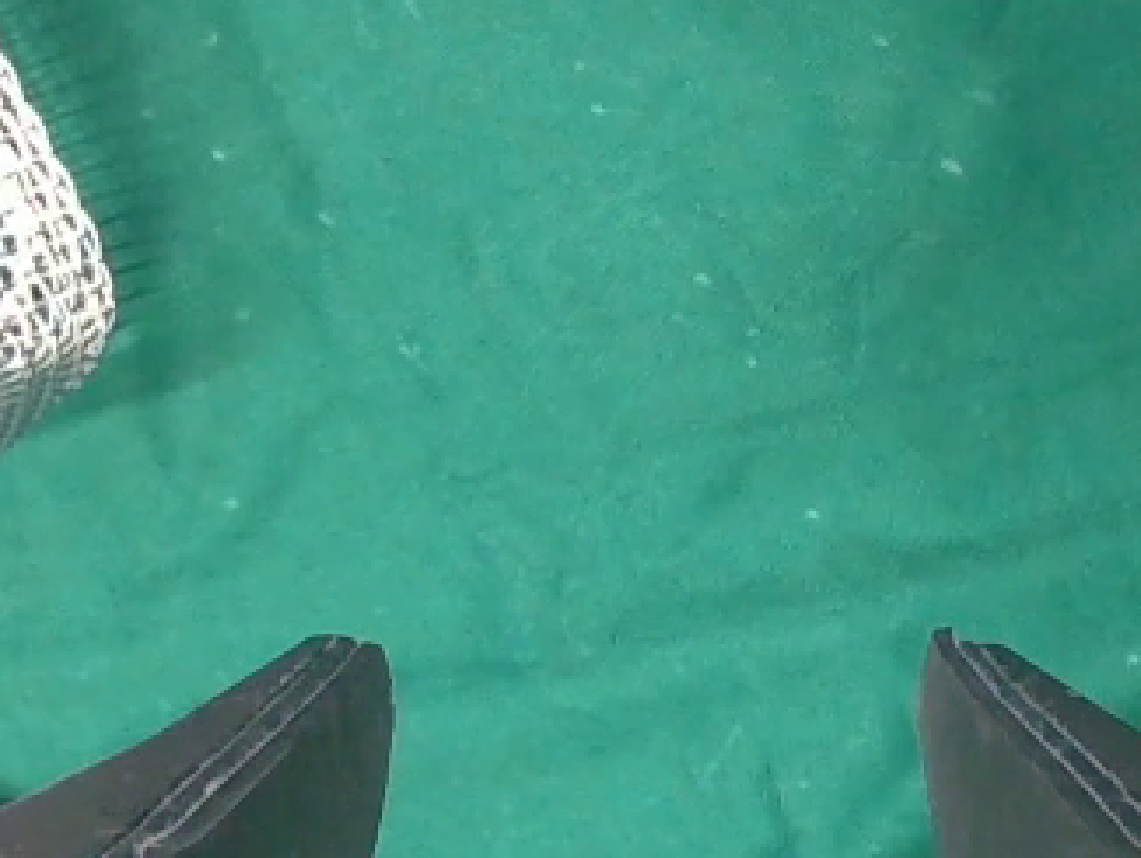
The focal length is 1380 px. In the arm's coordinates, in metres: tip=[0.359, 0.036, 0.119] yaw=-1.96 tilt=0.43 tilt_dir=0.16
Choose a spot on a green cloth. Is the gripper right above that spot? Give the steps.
Green cloth: pixel (775, 162)
Spot straight below the gripper: (780, 283)
Offset right in the picture ≈ -0.002 m
Offset up in the picture ≈ 0.022 m
Picture right, in the arm's axes = (cos(yaw), sin(yaw)) = (cos(-1.96), sin(-1.96)) = (-0.379, -0.925)
Picture up, in the arm's axes = (-sin(yaw), cos(yaw)) = (0.925, -0.379)
Move = offset right × picture right + offset up × picture up = -0.002 × (-0.379, -0.925) + 0.022 × (0.925, -0.379) = (0.021, -0.006) m
Goal = tip + move = (0.359, 0.036) + (0.021, -0.006) = (0.380, 0.030) m
Distance to move = √(0.021² + (-0.006)²) = 0.022 m
Lined up (within 0.02 m)? 0.022 ≥ 0.02, so no
